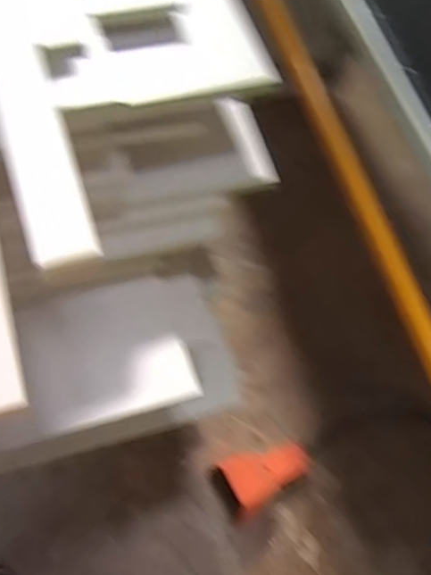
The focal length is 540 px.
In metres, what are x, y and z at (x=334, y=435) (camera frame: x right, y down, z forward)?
(0.319, 0.402, 1.476)

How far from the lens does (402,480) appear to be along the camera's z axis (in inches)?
55.48

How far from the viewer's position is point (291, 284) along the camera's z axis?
4.816 feet

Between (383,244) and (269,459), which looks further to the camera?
(269,459)

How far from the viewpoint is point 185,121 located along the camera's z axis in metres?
0.722

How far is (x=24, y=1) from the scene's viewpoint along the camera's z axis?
51.3 cm

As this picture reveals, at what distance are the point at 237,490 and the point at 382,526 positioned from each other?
396 mm

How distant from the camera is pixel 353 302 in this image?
139.9cm

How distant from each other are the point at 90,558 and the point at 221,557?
34.6 centimetres

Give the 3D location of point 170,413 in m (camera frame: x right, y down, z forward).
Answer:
(-0.076, 0.214, 0.903)

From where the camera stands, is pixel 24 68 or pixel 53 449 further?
pixel 53 449

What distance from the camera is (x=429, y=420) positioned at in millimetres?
1399

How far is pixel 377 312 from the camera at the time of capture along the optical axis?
4.574 feet

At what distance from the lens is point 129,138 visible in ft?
2.305

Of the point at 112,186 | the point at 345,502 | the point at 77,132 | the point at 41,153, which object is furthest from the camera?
the point at 345,502

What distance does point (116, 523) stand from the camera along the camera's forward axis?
4.626 ft

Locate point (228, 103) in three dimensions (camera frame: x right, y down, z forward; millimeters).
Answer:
(16, -243, 738)

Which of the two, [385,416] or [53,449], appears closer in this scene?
[53,449]

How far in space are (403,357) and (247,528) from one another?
23.99 inches

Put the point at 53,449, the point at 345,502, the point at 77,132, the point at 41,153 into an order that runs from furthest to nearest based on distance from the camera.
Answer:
the point at 345,502
the point at 53,449
the point at 77,132
the point at 41,153

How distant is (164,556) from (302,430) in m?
0.506

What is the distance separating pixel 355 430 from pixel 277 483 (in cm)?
25.7

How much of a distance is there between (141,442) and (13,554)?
432 millimetres
